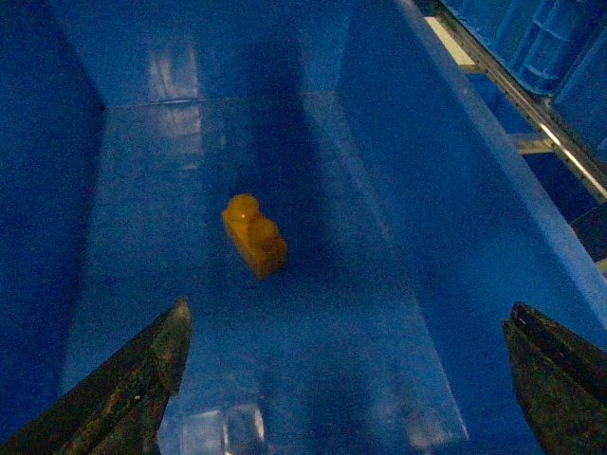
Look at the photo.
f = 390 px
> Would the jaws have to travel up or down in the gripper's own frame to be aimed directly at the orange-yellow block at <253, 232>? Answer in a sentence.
To aim directly at the orange-yellow block at <253, 232>, the end effector must shift, in its own frame, down.
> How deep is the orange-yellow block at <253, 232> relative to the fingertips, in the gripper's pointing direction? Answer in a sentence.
Projected onto the approach axis, the distance from the fingertips to the orange-yellow block at <253, 232> comes to 21.8 centimetres.
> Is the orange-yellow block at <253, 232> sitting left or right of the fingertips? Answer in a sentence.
The orange-yellow block at <253, 232> lies to the gripper's left.
